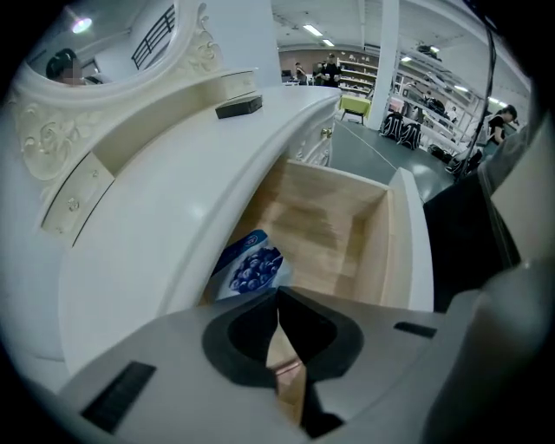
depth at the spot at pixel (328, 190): 0.184 metres
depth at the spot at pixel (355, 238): 0.191 metres
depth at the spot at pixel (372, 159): 1.192 metres
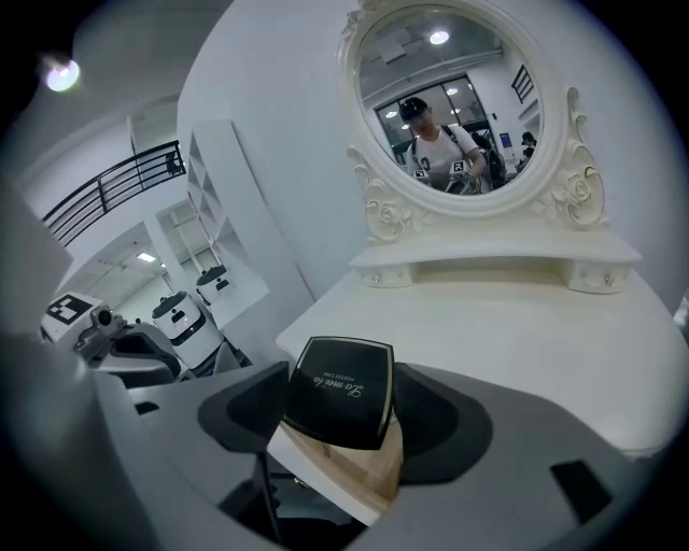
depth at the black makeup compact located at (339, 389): 0.086 metres
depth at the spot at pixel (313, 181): 0.612 metres
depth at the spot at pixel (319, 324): 0.446 metres
